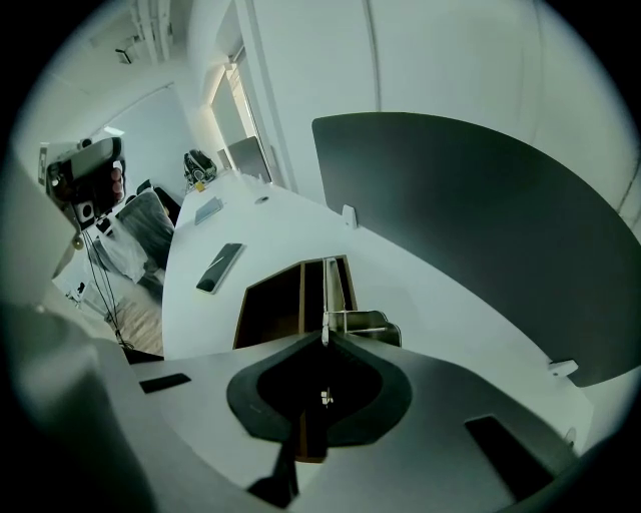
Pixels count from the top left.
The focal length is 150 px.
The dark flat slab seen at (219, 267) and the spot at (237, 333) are 26 centimetres apart.
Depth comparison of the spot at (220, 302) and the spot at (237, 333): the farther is the spot at (220, 302).
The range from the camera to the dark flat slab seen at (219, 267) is 36 centimetres.
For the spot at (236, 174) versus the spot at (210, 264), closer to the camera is the spot at (210, 264).
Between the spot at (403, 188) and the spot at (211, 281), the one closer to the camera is the spot at (403, 188).
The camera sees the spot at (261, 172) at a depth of 70 centimetres.
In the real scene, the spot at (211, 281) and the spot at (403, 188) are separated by 47 centimetres, point to point.
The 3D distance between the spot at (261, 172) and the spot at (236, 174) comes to 64 centimetres.
